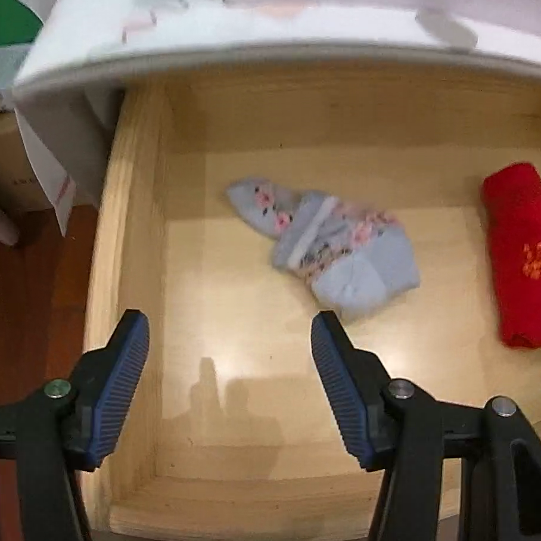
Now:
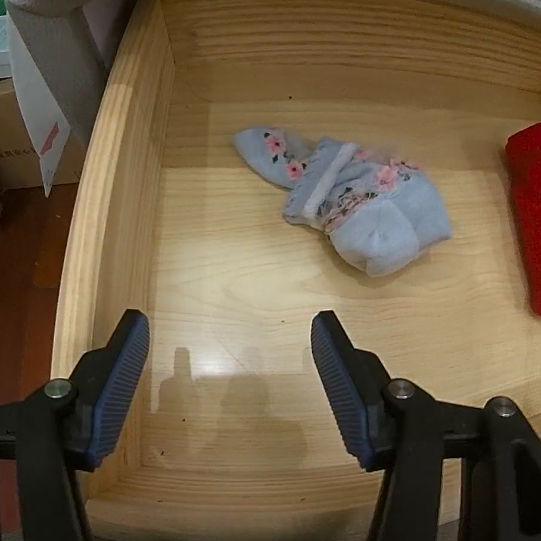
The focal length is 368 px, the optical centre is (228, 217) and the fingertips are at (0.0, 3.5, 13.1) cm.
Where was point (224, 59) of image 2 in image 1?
[218, 109]
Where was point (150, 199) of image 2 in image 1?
[155, 252]
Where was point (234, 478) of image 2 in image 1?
[235, 487]
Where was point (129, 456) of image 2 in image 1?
[143, 466]
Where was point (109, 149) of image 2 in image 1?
[116, 221]
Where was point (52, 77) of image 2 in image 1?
[59, 153]
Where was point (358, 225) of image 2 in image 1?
[334, 279]
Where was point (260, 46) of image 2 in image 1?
[251, 96]
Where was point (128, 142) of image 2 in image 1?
[133, 211]
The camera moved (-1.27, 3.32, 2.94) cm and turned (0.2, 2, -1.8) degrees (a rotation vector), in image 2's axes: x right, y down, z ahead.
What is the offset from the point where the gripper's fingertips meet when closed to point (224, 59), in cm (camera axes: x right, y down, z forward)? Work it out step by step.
Match in image 1: (218, 109)
Lens distortion: too large to triangulate
Estimated depth ~ 27.1 cm
Right of the camera ~ -0.3 cm
Down from the camera ~ -12.4 cm
Offset = (right, down, depth) - fingertips = (-0.3, -12.4, 27.1) - (0.0, 3.5, 13.1) = (-0.3, -15.9, 14.0) cm
Between the fingers? no
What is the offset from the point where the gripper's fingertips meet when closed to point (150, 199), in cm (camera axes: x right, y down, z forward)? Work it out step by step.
Match in image 1: (155, 252)
Lens distortion: small
Corrected for the turn = (155, 252) rotated by (-0.2, -2, 1.8) degrees = (140, 251)
Disparity in y = 251 - 199 = 52 px
Pixels from centre = 251 - 217 = 34 px
Depth = (focal length * move down - pixels from centre * move ahead) / disparity = (368 * 3.32 - 34 * 2.94) / 52 = (1221.76 - 99.96) / 52 = 1121.8 / 52 = 21.6 cm
Right of the camera = (x - centre x) * depth / focal length = (150 - 228) * 21.6 / 368 = -4.6 cm
Down from the camera = (y - centre y) * depth / focal length = (199 - 217) * 21.6 / 368 = -1.1 cm
Offset = (right, down, depth) - fingertips = (-4.6, -1.1, 21.6) - (0.0, 3.5, 13.1) = (-4.6, -4.6, 8.5) cm
Between the fingers? no
